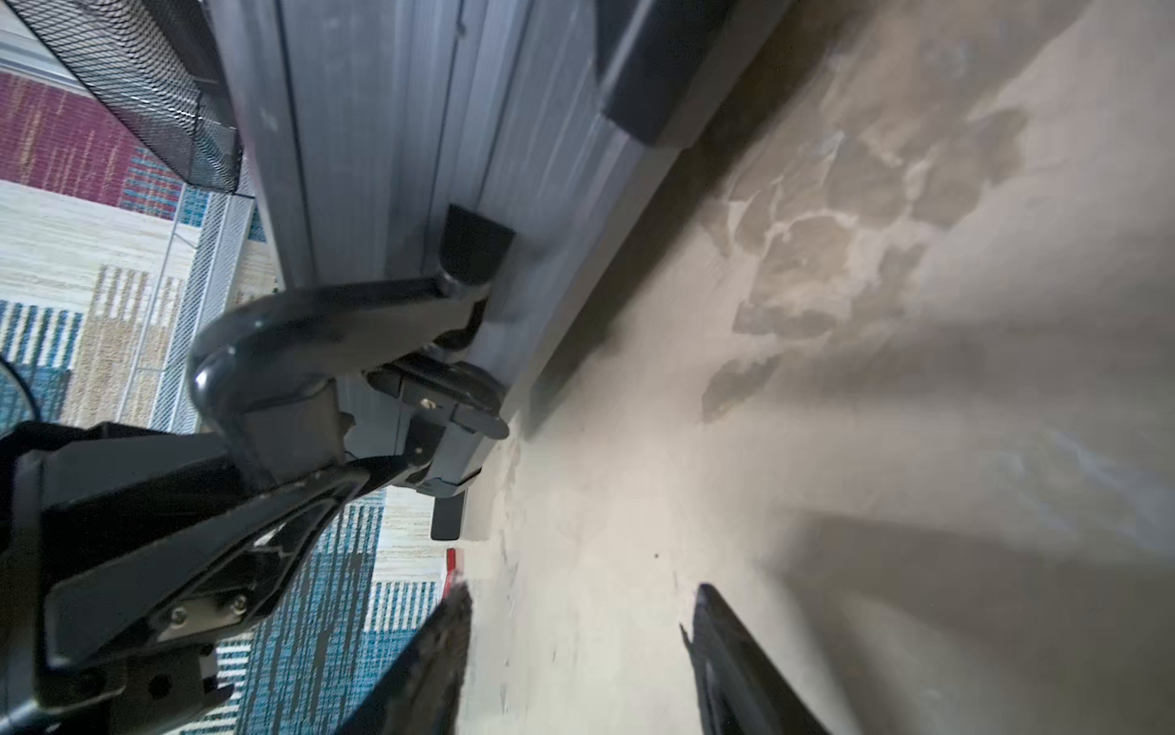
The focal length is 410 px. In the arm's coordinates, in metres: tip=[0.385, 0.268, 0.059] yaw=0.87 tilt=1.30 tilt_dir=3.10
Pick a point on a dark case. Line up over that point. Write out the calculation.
Dark case: at (395, 127)
Going straight down, the gripper lands at: (740, 594)
Error right in the image ≈ 0.016 m, after correcting for the viewing angle (in raw pixels, the point is left of the landing spot)
Error up in the image ≈ 0.094 m
Image right, in the arm's axes = (cos(yaw), sin(yaw)) = (cos(0.87), sin(0.87)) = (0.645, 0.764)
Image up, in the arm's axes = (-sin(yaw), cos(yaw)) = (-0.764, 0.645)
Move = error right × image right + error up × image up = 0.016 × (0.645, 0.764) + 0.094 × (-0.764, 0.645) = (-0.061, 0.073) m
Target = tip + move = (0.385, 0.268) + (-0.061, 0.073) = (0.324, 0.341) m
Distance to move = √((-0.061)² + 0.073²) = 0.095 m
Lined up to begin with (within 0.02 m)? 0.095 ≥ 0.02, so no
